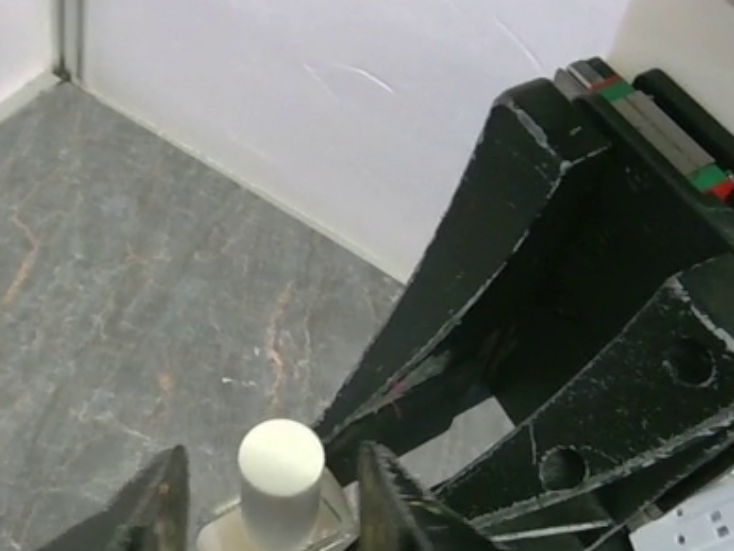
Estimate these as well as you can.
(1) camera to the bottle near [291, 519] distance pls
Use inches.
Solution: I'd estimate 5.6 in.
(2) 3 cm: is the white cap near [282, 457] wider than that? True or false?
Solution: false
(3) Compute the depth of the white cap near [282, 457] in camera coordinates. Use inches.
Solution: Roughly 5.3 in from the viewpoint.
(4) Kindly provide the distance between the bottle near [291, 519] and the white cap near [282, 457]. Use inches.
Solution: My estimate is 0.6 in.
